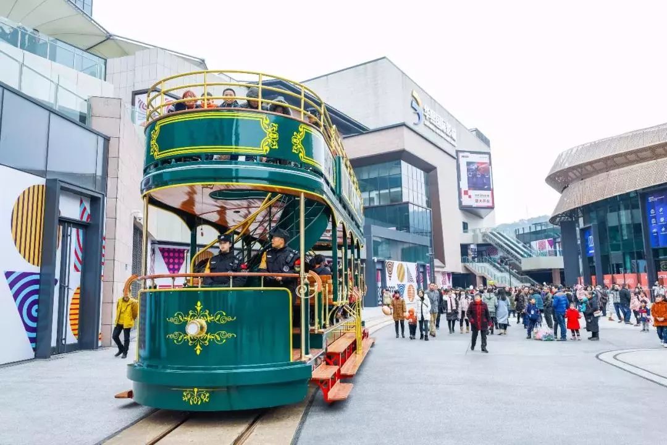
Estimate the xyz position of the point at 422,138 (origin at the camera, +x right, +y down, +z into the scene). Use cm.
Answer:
(908, -857, 5162)

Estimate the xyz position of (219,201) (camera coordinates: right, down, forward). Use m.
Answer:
(-1.79, -0.32, 7.90)

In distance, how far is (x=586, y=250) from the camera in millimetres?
48312

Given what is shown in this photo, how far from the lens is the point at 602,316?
2727 cm

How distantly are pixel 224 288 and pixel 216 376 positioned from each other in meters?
1.02

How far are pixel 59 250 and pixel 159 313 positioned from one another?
25.4 ft

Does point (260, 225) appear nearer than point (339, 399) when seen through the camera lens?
No

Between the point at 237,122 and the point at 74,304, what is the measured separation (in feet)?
29.9

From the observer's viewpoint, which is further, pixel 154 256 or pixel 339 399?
pixel 154 256

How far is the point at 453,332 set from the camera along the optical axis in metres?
19.3

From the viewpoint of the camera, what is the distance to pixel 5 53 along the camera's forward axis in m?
11.1

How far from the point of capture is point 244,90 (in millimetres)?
31609

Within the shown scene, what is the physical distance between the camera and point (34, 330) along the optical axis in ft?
36.8

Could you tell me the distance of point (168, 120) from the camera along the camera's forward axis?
267 inches

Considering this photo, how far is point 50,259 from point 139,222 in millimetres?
5935

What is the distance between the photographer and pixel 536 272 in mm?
66500

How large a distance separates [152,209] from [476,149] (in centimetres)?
6435

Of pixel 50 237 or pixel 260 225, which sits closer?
pixel 260 225

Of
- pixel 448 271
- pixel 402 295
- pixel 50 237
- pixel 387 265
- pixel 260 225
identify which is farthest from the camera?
pixel 448 271

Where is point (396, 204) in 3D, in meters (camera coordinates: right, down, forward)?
(6.13, -1.72, 49.28)

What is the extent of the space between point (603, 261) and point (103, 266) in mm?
43643

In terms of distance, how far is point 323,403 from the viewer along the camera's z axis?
7156 mm

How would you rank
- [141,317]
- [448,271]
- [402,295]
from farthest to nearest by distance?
[448,271], [402,295], [141,317]
